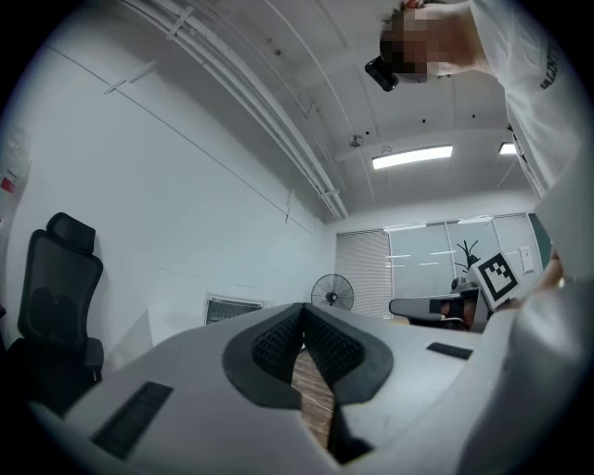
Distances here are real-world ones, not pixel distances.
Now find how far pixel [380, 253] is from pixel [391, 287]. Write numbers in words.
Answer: Sixty-two centimetres
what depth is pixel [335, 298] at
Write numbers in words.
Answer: Two hundred sixteen centimetres
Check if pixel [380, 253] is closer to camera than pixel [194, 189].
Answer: Nope
